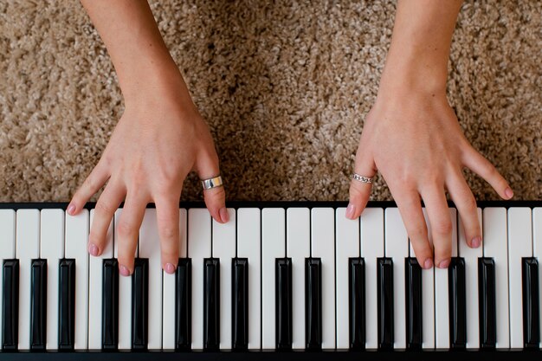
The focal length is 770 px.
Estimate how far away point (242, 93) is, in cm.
82.9
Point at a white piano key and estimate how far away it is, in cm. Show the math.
Location: (398, 271)
Endpoints: (393, 207), (402, 347)
Size in the image = √((402 - 393)² + (347 - 207)²) = 140 px
Physical size ≈ 13.5 cm
Distance from the camera = focal length × physical size / size in the image = 770 × 13.5 / 140 = 74.2 cm
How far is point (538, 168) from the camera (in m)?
0.836
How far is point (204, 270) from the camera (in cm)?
73.5
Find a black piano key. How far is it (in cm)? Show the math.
Location: (240, 304)
Endpoints: (240, 258), (240, 349)
Size in the image = 349 - 258 = 91 px
Physical size ≈ 8.7 cm
Distance from the camera = focal length × physical size / size in the image = 770 × 8.7 / 91 = 73.6 cm
